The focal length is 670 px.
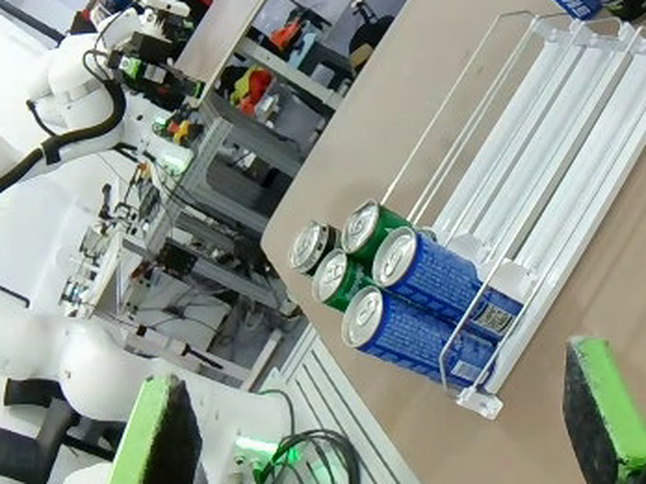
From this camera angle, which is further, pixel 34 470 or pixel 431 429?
pixel 34 470

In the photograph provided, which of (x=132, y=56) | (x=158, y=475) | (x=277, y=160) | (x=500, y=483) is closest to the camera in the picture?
(x=158, y=475)

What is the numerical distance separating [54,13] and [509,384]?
17.029 feet

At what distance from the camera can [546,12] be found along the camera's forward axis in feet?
2.491

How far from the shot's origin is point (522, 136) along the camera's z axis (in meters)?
0.684

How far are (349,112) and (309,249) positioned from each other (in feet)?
1.685

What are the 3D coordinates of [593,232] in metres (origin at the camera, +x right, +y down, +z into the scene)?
(0.230, -0.006, 0.546)

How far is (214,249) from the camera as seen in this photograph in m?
3.260

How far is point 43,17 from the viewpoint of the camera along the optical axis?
15.779 ft

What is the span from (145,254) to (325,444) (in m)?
2.118

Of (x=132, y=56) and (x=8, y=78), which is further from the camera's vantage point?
(x=8, y=78)

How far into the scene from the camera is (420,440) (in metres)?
0.625

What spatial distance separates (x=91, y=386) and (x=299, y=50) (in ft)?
9.192

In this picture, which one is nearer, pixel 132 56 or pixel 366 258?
pixel 366 258

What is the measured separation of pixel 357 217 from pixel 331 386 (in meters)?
0.531

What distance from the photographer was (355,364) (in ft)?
2.549

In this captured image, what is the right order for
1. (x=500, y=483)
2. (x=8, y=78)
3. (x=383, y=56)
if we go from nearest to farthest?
(x=500, y=483) → (x=383, y=56) → (x=8, y=78)

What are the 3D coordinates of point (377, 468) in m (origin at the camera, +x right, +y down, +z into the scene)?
(0.068, 0.310, 0.887)

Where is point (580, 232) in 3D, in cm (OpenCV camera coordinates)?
(22.1, -0.6, 55.5)

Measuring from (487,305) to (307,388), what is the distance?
25.06 inches

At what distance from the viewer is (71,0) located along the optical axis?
4844 mm

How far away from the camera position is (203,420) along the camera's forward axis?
1.046 metres

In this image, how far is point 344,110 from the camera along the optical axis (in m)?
1.145
